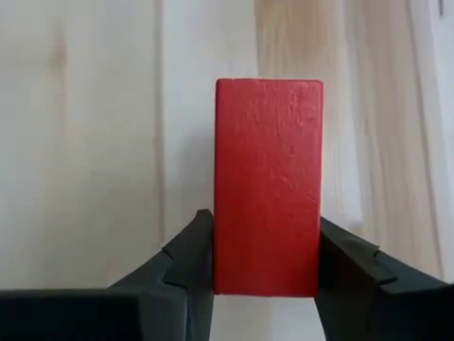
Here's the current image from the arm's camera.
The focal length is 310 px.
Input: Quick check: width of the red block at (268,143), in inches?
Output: 1.1in
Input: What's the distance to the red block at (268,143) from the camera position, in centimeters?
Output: Roughly 8.5cm from the viewpoint.
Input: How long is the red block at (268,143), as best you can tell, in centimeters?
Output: around 6.0cm
